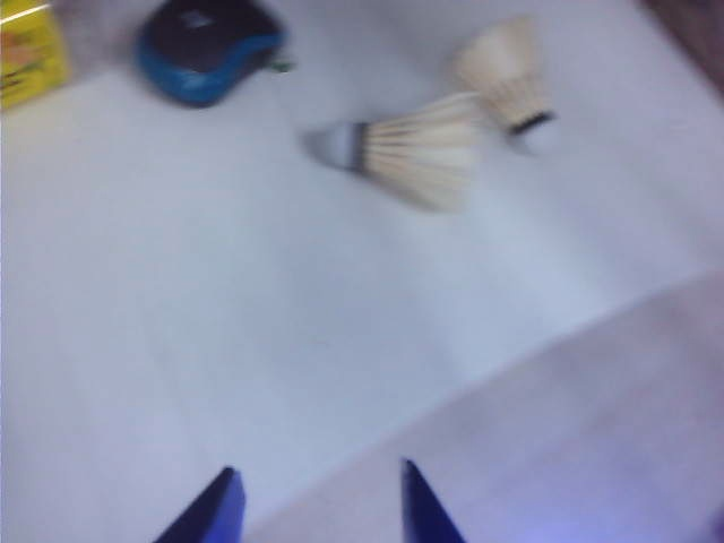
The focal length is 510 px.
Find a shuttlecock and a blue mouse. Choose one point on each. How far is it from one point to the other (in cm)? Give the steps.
Shuttlecock: at (499, 67), depth ≈ 33.5 cm
Blue mouse: at (199, 45), depth ≈ 27.4 cm
Gap across the image ≈ 17.5 cm
Depth gap = 33.5 - 27.4 = 6.1 cm
Total distance = sqrt(gap across the image^2 + depth gap^2) = sqrt(17.5^2 + 6.1^2) = 18.5 cm
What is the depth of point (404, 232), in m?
0.305
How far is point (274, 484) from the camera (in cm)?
22.6
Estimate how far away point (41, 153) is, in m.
0.257
